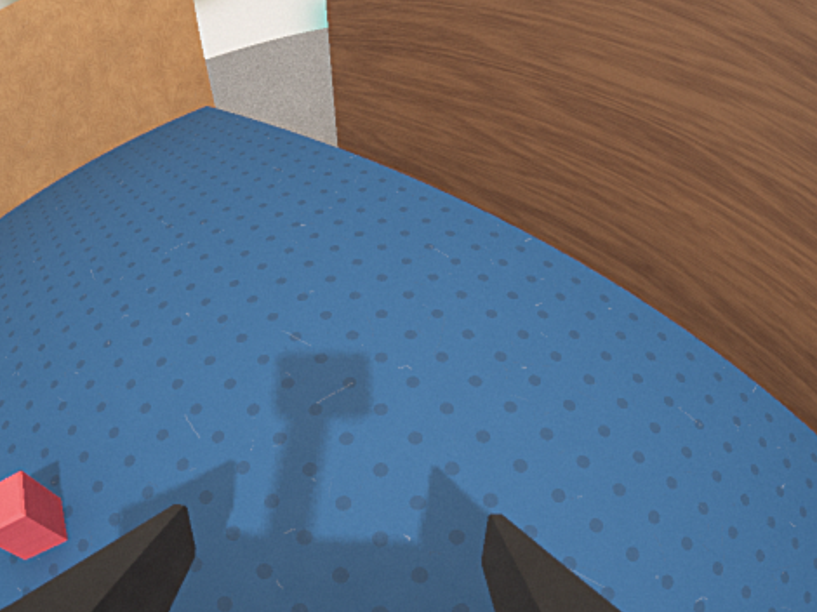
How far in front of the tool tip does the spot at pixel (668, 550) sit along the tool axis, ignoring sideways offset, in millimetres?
The spot at pixel (668, 550): 35 millimetres.
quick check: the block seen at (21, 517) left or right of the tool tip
Left, judging by the image.
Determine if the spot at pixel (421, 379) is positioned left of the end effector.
no
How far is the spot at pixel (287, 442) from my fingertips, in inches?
The gap is 3.6 inches.
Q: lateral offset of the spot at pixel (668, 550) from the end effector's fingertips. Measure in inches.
5.4 inches right, roughly.
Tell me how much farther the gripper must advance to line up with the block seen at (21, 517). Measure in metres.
Roughly 0.023 metres.
